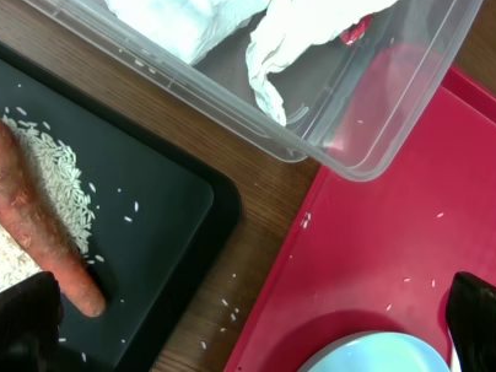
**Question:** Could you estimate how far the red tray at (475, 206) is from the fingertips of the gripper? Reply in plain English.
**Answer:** The Euclidean distance from the gripper fingertips to the red tray at (475, 206) is 346 mm.

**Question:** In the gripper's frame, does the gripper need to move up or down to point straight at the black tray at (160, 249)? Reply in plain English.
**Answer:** To aim directly at the black tray at (160, 249), the end effector must shift, in its own frame, down.

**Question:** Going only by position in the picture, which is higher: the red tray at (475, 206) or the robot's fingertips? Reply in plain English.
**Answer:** In the picture, the red tray at (475, 206) appears higher than the robot's fingertips.

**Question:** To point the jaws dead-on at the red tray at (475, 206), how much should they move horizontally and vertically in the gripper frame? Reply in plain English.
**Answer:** In the gripper's frame, pointing the fingers straight at the red tray at (475, 206) calls for a shift of 205 mm to the right and 138 mm down.

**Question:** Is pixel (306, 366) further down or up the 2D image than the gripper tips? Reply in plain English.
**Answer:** In the 2D image, pixel (306, 366) appears further down.

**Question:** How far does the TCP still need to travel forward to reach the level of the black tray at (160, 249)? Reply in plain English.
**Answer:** The remaining forward travel before the fingers are even with the black tray at (160, 249) is 157 mm.

